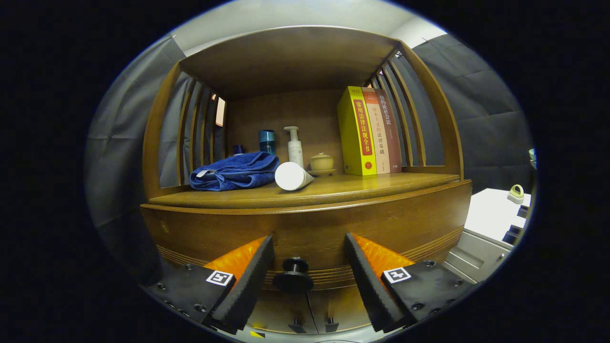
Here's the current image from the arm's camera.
I want to know how far pixel (396, 278) is from the camera. In inches, please. -> The camera is separated from pixel (396, 278) by 2.3 inches.
Who is nearer to the camera, pixel (364, 245) or pixel (322, 226)? -> In the depth comparison of pixel (364, 245) and pixel (322, 226), the closer one is pixel (364, 245).
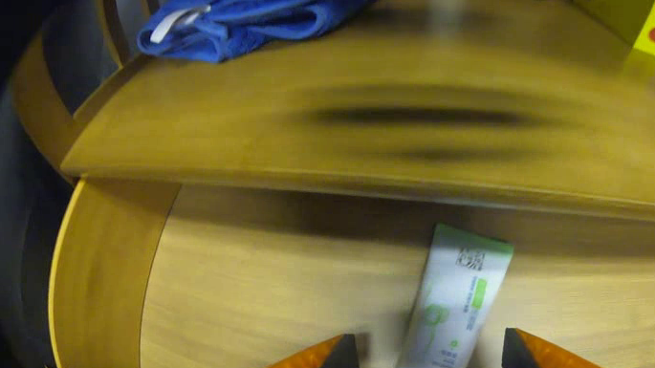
I want to know how far pixel (498, 119) is from the camera. In inches, please. -> The camera is separated from pixel (498, 119) by 4.0 inches.
Who is nearer to the camera, pixel (382, 51) or pixel (170, 172)? -> In the depth comparison of pixel (382, 51) and pixel (170, 172), the closer one is pixel (170, 172).
